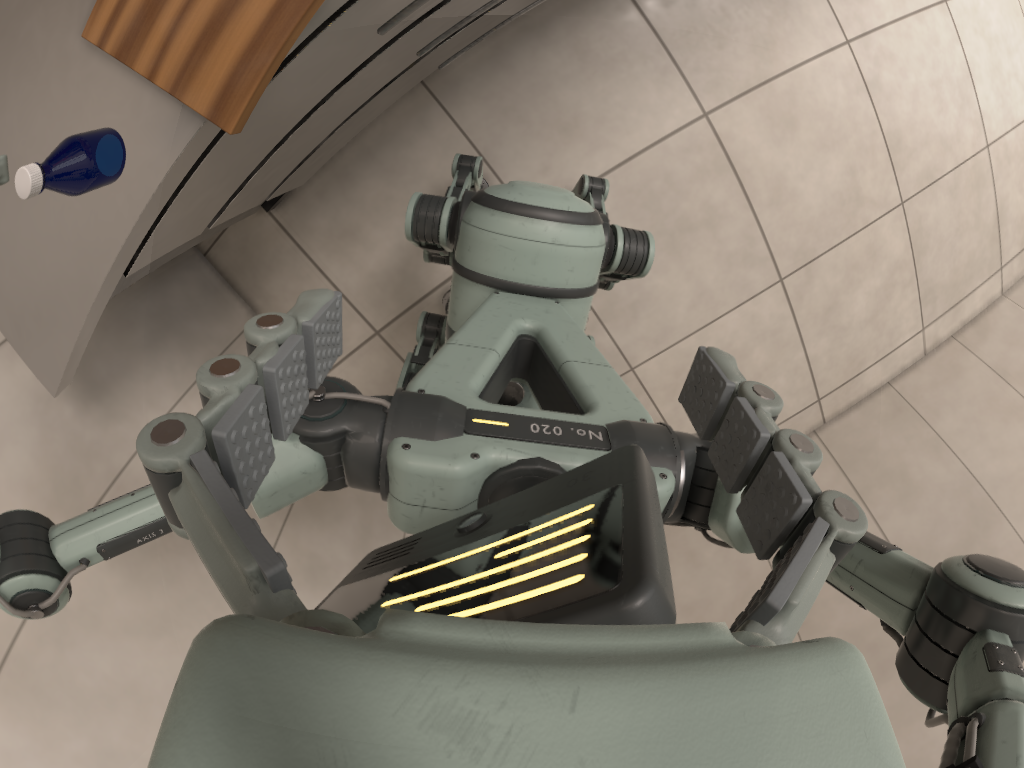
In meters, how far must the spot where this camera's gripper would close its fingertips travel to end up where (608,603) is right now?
0.10

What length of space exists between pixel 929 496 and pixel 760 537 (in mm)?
1790

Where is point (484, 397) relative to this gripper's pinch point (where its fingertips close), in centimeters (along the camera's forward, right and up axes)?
(38.5, -3.4, -2.7)

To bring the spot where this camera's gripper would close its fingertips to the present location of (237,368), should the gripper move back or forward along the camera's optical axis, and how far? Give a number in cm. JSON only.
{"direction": "back", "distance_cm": 5.6}

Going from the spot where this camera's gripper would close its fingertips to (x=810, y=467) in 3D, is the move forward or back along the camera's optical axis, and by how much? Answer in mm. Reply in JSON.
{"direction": "back", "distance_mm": 49}

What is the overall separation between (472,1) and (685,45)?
71.2cm

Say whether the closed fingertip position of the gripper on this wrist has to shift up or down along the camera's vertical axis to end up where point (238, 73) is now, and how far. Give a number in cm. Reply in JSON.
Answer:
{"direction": "up", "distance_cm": 26.2}

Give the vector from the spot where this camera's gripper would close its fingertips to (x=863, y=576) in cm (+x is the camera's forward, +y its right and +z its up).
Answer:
(9.1, 23.8, -14.4)

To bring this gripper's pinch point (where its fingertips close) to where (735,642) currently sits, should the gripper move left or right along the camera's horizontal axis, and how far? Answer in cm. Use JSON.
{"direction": "right", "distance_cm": 2.5}

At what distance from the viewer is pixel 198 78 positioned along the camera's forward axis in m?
0.30

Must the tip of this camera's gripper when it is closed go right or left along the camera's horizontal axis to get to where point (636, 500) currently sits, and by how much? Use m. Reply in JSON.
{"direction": "right", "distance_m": 0.061}

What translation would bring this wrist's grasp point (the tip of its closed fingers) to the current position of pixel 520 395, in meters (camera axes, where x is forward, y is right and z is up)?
(0.696, 0.012, -0.033)

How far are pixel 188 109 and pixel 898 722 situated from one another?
1.93 metres

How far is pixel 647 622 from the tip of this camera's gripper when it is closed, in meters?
0.11

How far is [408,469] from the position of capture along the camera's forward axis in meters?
0.39

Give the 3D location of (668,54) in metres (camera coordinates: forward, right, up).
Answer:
(1.002, 0.422, 0.889)

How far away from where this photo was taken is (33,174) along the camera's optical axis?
0.23m

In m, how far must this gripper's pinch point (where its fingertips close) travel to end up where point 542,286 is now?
0.61

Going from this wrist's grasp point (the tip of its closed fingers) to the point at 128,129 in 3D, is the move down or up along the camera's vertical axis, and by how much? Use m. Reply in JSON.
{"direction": "up", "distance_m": 0.257}

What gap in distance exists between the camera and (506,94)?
1080mm
